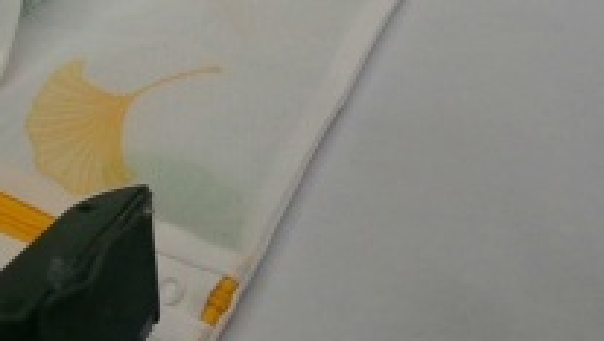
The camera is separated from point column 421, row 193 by eighteen centimetres.
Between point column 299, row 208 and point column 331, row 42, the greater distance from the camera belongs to point column 331, row 42.
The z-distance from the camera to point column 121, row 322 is eight centimetres.
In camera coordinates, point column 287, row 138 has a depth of nineteen centimetres.
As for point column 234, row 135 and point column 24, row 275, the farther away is point column 234, row 135.
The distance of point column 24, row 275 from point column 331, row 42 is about sixteen centimetres.
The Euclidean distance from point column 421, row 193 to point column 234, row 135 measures six centimetres.
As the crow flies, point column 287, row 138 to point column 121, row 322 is eleven centimetres.
